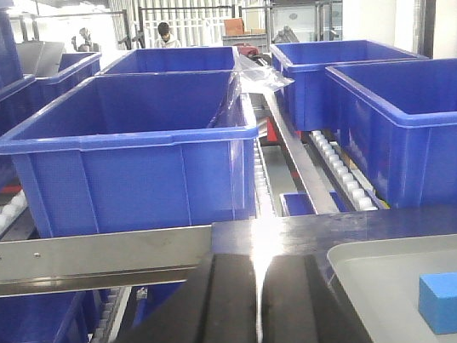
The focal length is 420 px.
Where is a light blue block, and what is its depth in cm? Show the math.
Location: (448, 302)
Endpoints: (449, 272), (449, 333)
Size in the image = 333 - 272 = 61 px
True size ≈ 4.2 cm
Depth = focal length * true size / size in the image = 420 * 4.2 / 61 = 28.9 cm
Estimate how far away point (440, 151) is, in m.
0.611
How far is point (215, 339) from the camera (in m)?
0.083
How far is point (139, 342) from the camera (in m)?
0.076
